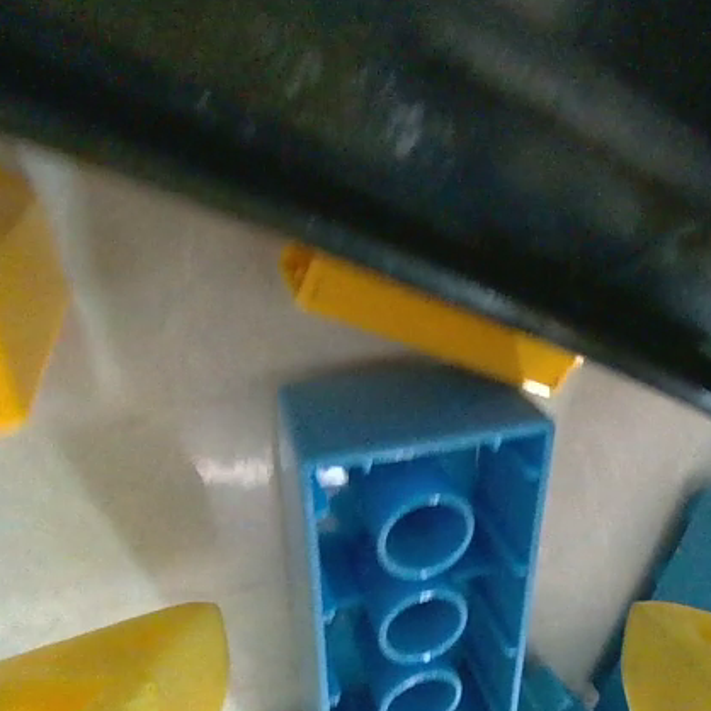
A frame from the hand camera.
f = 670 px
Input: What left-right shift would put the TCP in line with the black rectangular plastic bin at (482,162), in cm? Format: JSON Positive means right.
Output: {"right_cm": 0.4}
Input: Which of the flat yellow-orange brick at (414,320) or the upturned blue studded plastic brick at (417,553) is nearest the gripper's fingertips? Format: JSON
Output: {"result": "upturned blue studded plastic brick"}
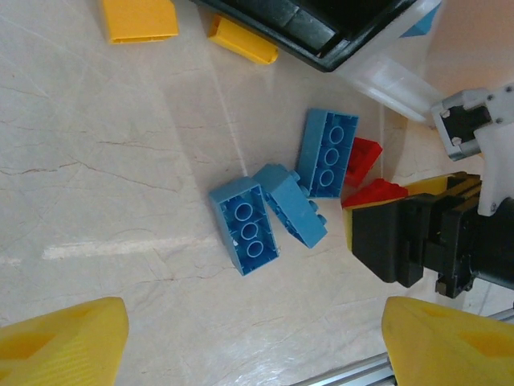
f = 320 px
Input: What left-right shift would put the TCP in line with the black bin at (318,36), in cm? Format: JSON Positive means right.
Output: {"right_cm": 3.7}
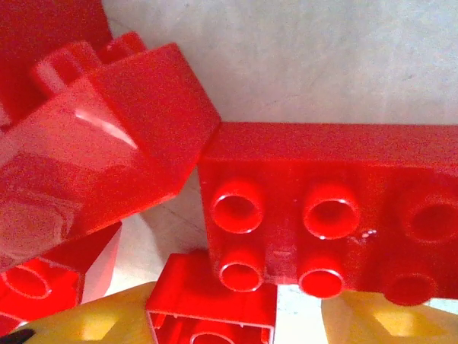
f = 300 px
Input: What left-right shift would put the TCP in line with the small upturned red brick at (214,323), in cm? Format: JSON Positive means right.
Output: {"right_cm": -0.8}
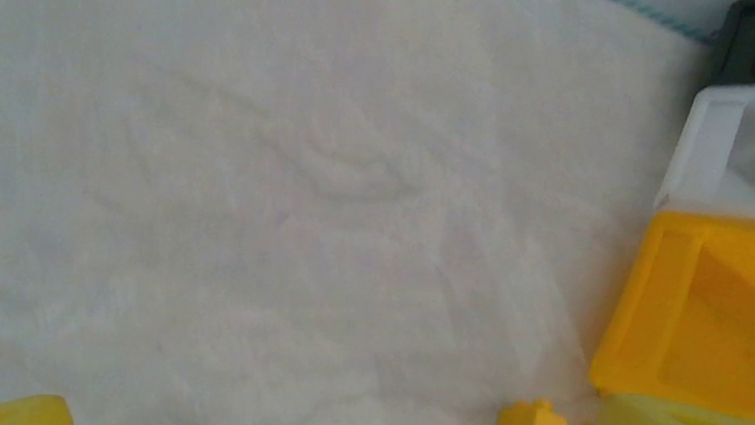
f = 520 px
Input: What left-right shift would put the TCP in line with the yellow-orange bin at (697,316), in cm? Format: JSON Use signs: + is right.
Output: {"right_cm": 23.1}
